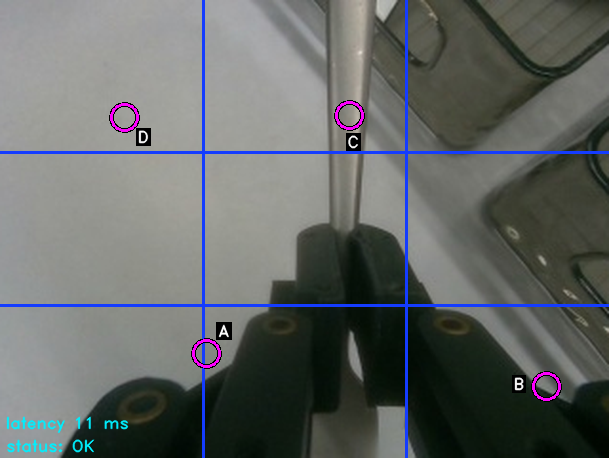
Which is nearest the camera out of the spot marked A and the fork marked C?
fork marked C

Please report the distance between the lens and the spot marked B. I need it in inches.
7.0

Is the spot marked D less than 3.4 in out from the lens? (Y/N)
N

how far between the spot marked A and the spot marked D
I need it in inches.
4.6

